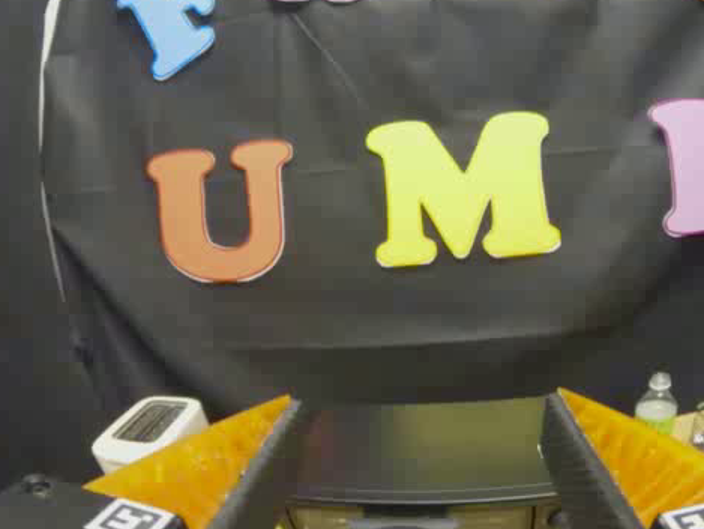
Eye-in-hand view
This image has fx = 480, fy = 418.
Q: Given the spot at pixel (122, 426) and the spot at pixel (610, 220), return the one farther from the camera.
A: The spot at pixel (610, 220).
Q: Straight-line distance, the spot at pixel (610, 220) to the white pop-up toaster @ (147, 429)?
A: 887mm.
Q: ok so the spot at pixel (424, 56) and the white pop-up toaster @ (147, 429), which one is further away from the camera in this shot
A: The spot at pixel (424, 56).
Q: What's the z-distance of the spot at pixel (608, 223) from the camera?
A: 797mm.
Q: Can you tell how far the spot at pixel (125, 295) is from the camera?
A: 955mm.
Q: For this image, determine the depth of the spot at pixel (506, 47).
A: 799mm.
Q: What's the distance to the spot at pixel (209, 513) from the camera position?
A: 88mm.
